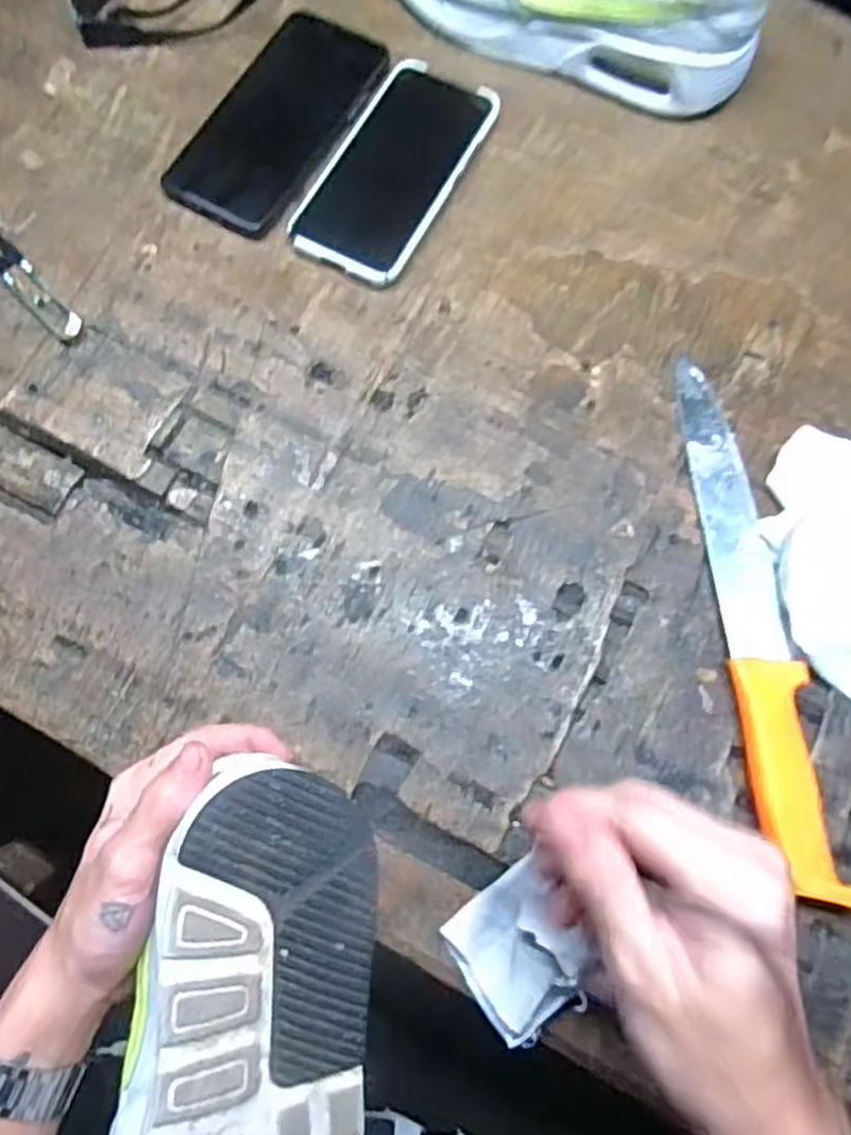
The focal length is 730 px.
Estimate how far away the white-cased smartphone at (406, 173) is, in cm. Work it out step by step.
Edge pixels: (449, 80), (332, 267)
Physical span parallel to the image plane ≈ 14.1 cm
Span in the image = √((449 − 332)² + (267 − 80)²) = 221 px
Depth = focal length × physical span / span in the image = 730 × 14.1 / 221 = 46.6 cm
